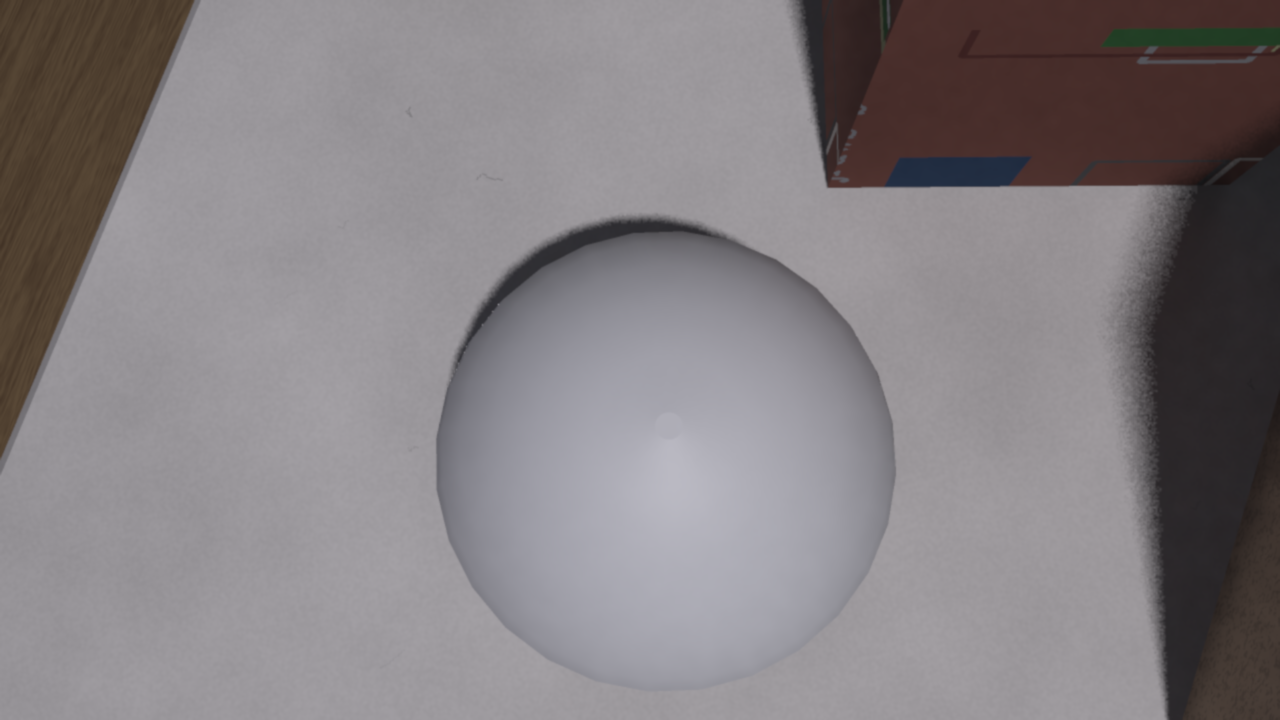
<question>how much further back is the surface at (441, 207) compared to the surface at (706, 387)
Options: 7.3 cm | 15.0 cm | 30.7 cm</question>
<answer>7.3 cm</answer>
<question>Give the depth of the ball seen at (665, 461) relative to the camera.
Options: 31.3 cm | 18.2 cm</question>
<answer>18.2 cm</answer>
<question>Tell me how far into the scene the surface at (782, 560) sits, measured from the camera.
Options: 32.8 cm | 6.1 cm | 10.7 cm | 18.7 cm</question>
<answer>18.7 cm</answer>
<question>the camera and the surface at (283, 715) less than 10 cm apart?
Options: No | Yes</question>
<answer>No</answer>
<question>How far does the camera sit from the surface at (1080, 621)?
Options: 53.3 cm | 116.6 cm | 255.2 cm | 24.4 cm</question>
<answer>24.4 cm</answer>
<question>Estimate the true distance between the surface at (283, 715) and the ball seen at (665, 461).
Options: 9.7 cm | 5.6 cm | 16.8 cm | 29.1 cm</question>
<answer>9.7 cm</answer>
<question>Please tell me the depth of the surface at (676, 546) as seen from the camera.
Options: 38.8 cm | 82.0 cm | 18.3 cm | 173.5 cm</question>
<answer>18.3 cm</answer>
